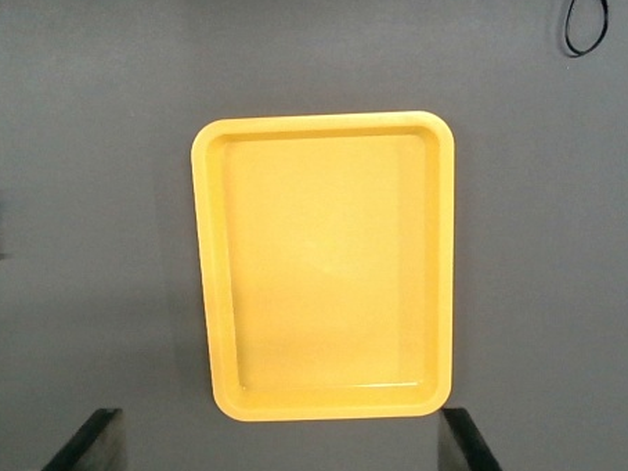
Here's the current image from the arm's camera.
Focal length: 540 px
Q: What's the z-distance of the yellow tray from the camera, in metres? Format: JSON
A: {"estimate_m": 0.574}
Q: For a two-finger grasp, how wide is the yellow tray, in metres? Format: JSON
A: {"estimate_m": 0.262}
